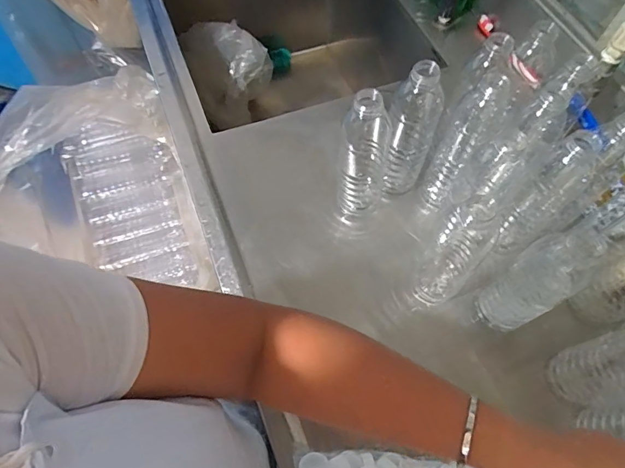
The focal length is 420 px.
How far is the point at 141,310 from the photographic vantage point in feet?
0.787

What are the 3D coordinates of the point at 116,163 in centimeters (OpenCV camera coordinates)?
(-44.6, -16.1, 96.4)

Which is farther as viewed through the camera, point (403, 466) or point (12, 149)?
point (12, 149)

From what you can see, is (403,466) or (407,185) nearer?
(403,466)

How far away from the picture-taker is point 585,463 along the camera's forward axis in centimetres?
27.9

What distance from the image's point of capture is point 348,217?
614mm

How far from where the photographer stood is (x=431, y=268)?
0.559 m

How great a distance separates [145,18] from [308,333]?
880mm

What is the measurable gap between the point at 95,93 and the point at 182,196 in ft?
0.951

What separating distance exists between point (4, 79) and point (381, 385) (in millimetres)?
1609

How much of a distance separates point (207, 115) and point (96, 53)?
0.590 metres

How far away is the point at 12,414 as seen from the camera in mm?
170

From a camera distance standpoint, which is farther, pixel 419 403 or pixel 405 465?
pixel 405 465

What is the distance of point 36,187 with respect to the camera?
3.032ft

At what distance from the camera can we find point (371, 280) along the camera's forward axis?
0.574 meters

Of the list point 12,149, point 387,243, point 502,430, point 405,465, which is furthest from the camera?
point 12,149

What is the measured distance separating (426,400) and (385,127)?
306mm

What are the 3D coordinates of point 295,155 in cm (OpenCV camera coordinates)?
(-2.6, -12.0, 64.7)

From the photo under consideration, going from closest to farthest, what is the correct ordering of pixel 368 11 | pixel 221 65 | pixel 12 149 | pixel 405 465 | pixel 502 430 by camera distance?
pixel 502 430
pixel 405 465
pixel 12 149
pixel 221 65
pixel 368 11

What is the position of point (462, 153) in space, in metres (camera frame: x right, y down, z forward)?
(0.207, -0.112, 0.583)

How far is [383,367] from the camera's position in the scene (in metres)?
0.312

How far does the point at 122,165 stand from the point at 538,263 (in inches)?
34.46

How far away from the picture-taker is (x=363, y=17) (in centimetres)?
122.4
